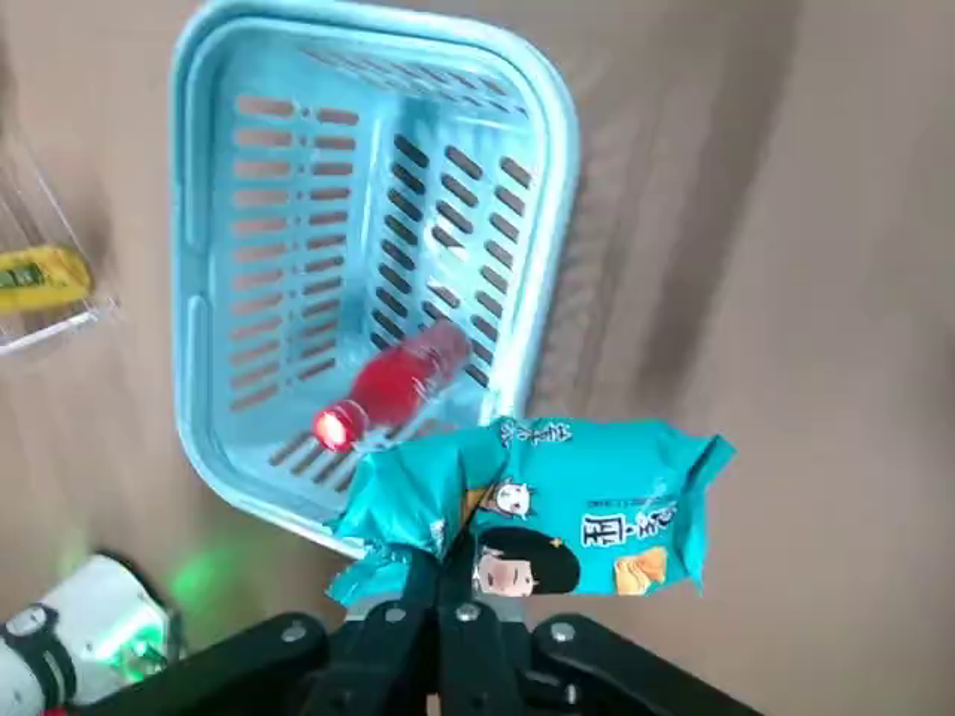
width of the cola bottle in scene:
2 inches
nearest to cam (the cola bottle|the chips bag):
The chips bag
